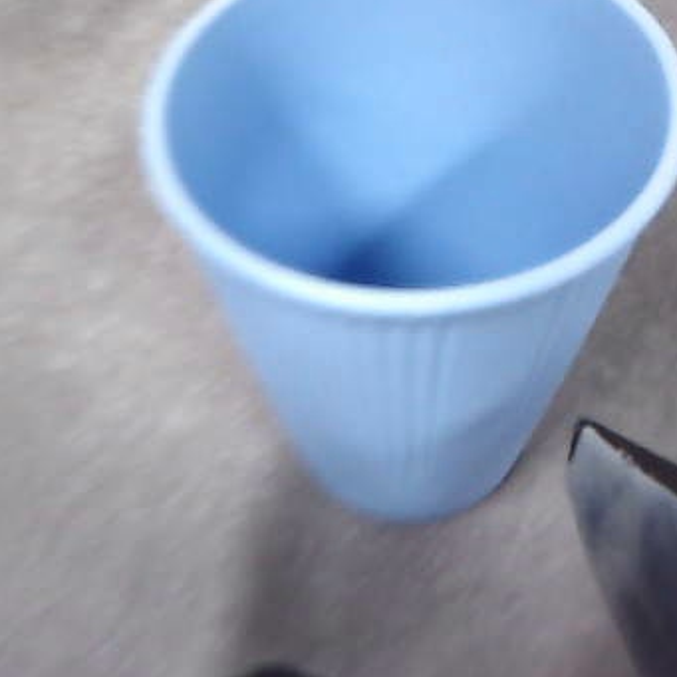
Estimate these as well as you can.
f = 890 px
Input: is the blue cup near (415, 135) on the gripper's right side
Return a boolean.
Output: True
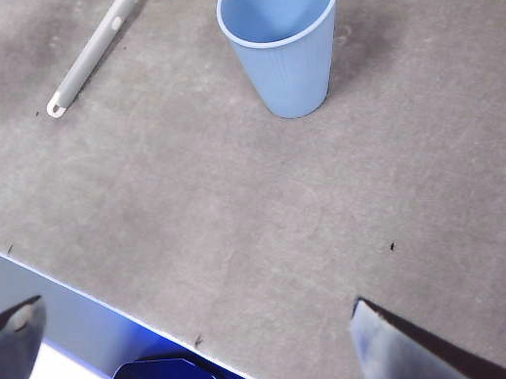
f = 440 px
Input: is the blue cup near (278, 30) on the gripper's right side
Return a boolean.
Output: True
